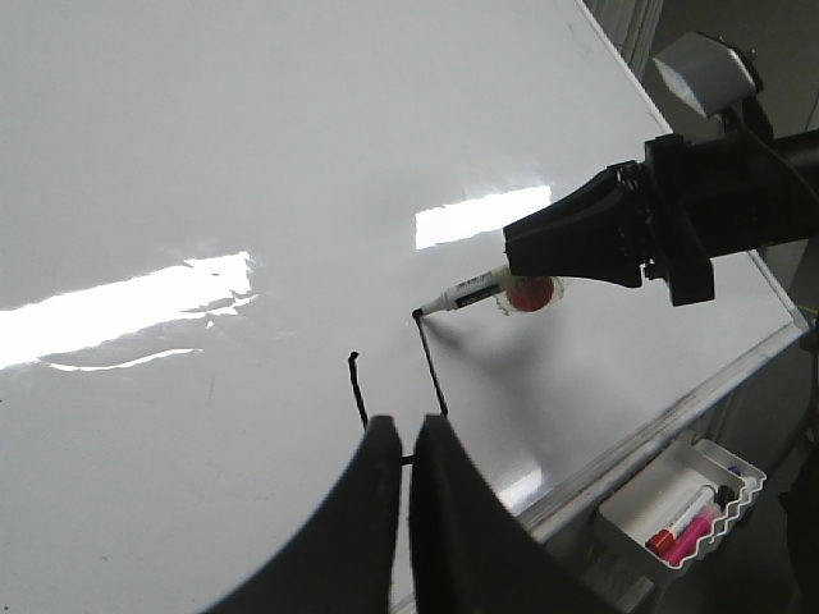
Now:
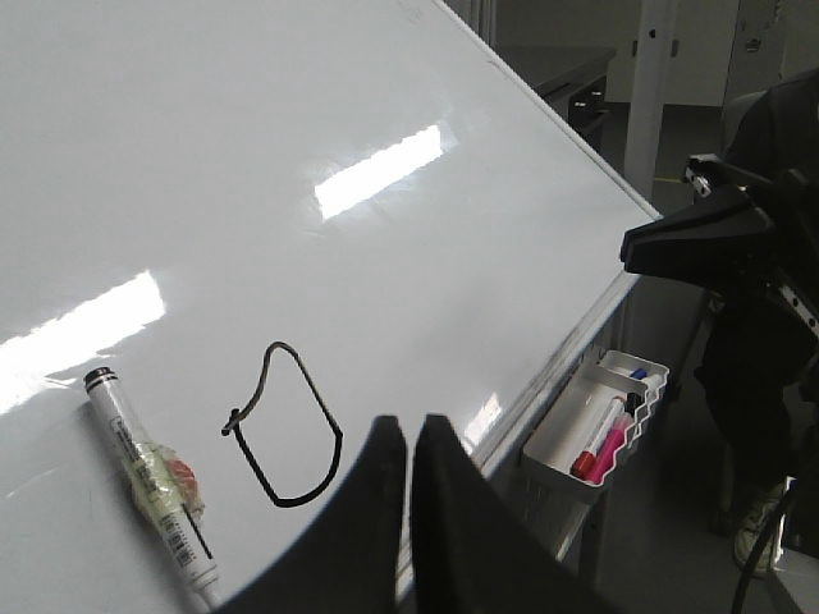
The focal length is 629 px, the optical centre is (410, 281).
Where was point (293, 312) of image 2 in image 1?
[424, 282]
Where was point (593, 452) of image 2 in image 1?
[673, 533]
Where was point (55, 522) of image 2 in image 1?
[177, 398]
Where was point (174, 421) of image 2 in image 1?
[300, 344]
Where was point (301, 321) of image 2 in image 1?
[430, 293]
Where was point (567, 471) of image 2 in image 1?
[643, 544]
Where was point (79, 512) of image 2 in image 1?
[200, 397]
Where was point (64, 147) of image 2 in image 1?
[258, 74]
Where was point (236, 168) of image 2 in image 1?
[399, 137]
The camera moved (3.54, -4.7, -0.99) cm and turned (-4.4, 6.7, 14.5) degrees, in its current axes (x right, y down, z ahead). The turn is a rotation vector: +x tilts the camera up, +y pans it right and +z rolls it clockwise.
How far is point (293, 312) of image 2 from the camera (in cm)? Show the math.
In image 1: (424, 282)
Lens distortion: small
Without the rotation = (424, 282) rotated by (4.4, -6.7, -14.5) degrees = (345, 240)
Shift in y = 240 - 312 = -72 px
Pixels from centre = 240 - 281 = -41 px
Depth = (focal length * move down - pixels from centre * move ahead) / shift = (629 * (-4.7) - (-41) * (-0.99)) / (-72) = (-2956.3 - 40.59) / (-72) = -2996.89 / (-72) = 41.6 cm
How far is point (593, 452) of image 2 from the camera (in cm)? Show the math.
In image 1: (673, 533)
Lens distortion: small
Without the rotation = (673, 533) rotated by (4.4, -6.7, -14.5) degrees = (630, 410)
Shift in y = 410 - 452 = -42 px
Pixels from centre = 410 - 281 = 129 px
Depth = (focal length * move down - pixels from centre * move ahead) / shift = (629 * (-4.7) - 129 * (-0.99)) / (-42) = (-2956.3 - (-127.71)) / (-42) = -2828.59 / (-42) = 67.3 cm
